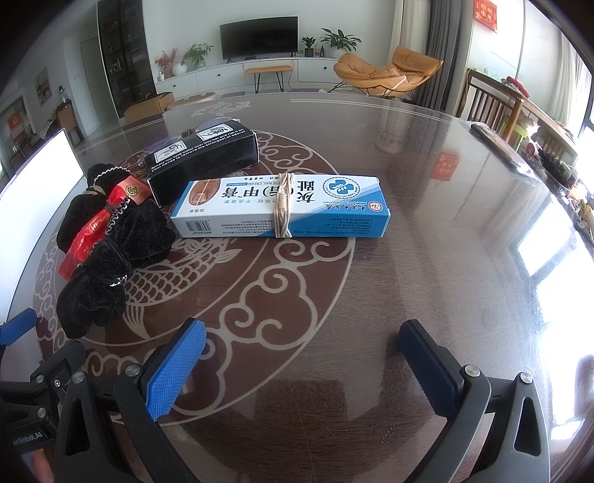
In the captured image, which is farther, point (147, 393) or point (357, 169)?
point (357, 169)

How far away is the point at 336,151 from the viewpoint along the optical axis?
21.6cm

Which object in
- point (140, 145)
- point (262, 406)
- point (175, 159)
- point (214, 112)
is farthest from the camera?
point (214, 112)

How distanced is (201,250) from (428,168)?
233 millimetres

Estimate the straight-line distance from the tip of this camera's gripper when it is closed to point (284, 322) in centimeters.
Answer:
1.8

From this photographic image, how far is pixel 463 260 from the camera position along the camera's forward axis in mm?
136

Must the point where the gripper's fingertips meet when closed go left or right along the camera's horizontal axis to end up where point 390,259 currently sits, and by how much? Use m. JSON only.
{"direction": "right", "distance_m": 0.056}

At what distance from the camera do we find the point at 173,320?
0.112 m

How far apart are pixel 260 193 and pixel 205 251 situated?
52 mm

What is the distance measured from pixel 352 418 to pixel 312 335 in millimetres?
47

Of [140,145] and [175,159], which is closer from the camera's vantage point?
[175,159]

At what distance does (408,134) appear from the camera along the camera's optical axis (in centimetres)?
26.0

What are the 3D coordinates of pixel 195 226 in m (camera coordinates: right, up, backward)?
(-0.068, 0.018, -0.136)

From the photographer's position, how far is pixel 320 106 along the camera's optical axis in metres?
0.309

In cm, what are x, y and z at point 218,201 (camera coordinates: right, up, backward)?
(-5.2, 3.4, -13.5)

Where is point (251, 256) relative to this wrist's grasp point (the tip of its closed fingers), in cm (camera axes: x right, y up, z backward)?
(-3.1, 3.5, -0.9)

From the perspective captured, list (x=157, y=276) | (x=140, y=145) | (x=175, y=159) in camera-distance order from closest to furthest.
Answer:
(x=157, y=276) → (x=175, y=159) → (x=140, y=145)

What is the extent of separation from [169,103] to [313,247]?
3.008m

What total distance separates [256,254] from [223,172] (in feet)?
0.306

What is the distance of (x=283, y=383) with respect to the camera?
95 mm

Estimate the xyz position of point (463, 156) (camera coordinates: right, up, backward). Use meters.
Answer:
(0.228, 0.138, -0.238)

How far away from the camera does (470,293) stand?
0.121 metres

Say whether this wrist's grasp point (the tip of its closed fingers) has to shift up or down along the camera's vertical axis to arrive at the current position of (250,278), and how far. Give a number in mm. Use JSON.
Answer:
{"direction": "up", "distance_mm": 23}

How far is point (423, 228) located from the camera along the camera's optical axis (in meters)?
0.154

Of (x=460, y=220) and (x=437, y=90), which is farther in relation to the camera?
(x=437, y=90)

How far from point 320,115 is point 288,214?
9.35 inches

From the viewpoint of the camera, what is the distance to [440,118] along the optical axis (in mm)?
339
